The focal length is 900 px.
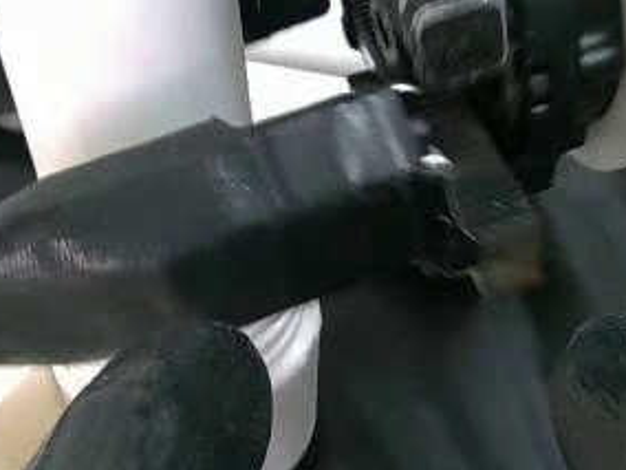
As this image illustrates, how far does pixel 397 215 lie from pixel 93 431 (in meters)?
0.054

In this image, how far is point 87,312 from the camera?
11.3cm

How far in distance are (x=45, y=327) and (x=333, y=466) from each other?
11.3 cm

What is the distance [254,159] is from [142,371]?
0.126ft

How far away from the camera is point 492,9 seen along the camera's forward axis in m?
0.117

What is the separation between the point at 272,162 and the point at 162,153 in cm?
1.4

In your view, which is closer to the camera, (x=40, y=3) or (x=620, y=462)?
(x=620, y=462)

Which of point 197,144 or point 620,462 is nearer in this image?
point 620,462

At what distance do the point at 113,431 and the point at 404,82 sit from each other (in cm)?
7.0

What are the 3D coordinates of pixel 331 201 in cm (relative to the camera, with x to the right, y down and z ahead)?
(0.2, -0.4, 11.2)

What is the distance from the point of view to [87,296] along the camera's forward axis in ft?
0.365

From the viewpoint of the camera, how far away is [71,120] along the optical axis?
5.03 inches

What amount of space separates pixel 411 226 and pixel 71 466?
60 millimetres

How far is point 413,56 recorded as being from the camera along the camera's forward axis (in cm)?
12.0

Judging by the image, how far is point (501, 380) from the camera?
223mm

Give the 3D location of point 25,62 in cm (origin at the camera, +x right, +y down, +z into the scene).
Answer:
(-4.0, -2.4, 12.6)

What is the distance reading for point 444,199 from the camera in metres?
0.113

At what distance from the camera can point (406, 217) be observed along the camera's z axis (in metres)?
0.115

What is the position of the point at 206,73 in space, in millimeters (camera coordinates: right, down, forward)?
(-15, -23, 130)

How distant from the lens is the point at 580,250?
0.257 meters
